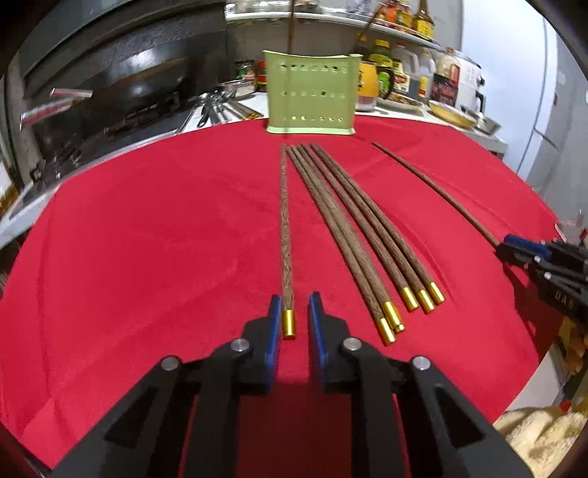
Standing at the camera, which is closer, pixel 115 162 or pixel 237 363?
pixel 237 363

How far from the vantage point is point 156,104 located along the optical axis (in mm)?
428

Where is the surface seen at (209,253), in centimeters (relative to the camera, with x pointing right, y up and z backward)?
(-6.2, -0.5, -16.1)

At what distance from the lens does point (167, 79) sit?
366 millimetres

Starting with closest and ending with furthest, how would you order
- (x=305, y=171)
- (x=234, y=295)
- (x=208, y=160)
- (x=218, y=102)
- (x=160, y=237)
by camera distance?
1. (x=234, y=295)
2. (x=160, y=237)
3. (x=305, y=171)
4. (x=208, y=160)
5. (x=218, y=102)

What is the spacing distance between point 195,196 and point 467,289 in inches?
10.23

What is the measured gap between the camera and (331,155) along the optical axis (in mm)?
267

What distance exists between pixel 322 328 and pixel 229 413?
0.170 feet

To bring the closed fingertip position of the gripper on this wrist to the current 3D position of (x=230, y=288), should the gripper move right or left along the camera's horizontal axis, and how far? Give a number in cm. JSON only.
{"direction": "left", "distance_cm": 4.1}

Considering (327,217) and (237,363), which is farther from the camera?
(327,217)

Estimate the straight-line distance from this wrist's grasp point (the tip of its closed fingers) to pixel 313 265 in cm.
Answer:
3.6

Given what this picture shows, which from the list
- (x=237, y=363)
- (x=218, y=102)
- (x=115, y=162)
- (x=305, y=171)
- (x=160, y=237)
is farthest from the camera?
(x=218, y=102)

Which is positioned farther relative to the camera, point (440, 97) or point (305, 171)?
point (440, 97)

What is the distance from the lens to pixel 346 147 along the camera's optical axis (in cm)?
28.6

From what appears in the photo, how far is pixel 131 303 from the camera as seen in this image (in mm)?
130

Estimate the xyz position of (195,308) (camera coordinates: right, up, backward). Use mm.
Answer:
(-63, -39, -132)

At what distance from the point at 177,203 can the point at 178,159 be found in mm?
113

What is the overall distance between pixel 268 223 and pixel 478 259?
0.633ft

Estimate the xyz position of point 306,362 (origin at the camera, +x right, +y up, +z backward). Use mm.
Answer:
(7, -62, -111)

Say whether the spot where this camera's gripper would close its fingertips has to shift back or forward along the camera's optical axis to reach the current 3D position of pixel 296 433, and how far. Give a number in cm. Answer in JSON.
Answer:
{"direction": "back", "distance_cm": 4.6}

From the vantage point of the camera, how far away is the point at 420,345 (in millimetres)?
113

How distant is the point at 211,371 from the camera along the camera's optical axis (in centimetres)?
6.2

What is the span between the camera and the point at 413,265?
14.9 centimetres

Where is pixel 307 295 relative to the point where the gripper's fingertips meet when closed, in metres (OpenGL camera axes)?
(0.009, 0.005, -0.009)

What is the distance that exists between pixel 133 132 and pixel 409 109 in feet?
2.42

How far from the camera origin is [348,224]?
0.579 feet

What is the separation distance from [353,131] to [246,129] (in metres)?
0.17
